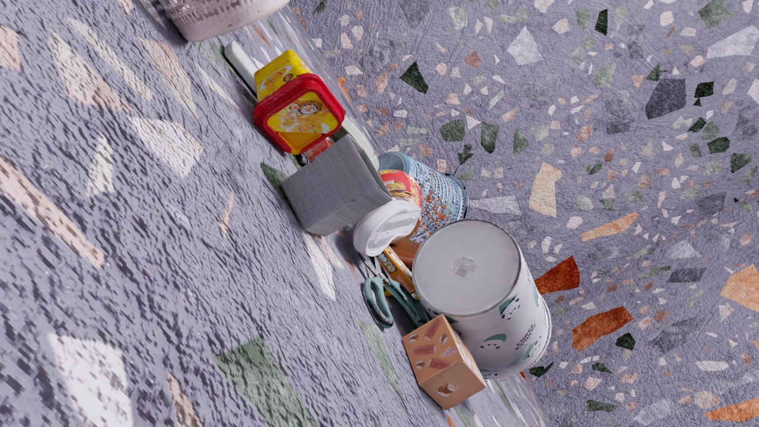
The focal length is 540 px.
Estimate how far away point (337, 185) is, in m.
0.69
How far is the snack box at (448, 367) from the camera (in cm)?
83.8
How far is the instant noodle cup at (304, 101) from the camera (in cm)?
82.9
